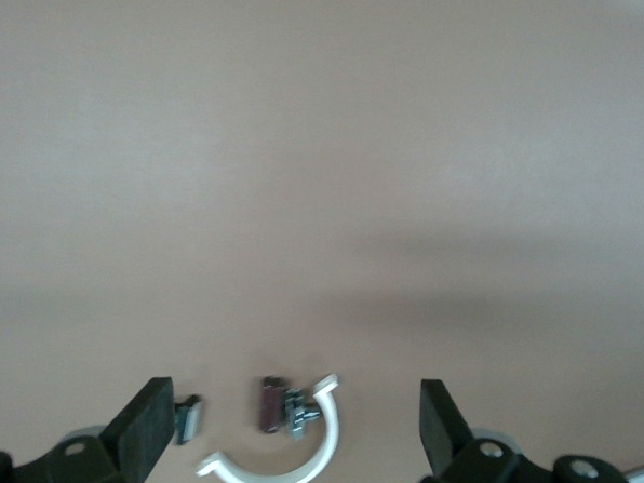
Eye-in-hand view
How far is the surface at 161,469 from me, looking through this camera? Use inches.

About 20.5 inches.

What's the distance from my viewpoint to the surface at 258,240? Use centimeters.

About 49.8 centimeters.

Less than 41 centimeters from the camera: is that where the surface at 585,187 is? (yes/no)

No.

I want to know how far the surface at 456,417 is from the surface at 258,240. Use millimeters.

About 397 millimeters.

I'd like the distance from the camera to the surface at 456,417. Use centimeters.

About 12.2 centimeters.

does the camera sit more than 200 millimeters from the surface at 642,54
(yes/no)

Yes.

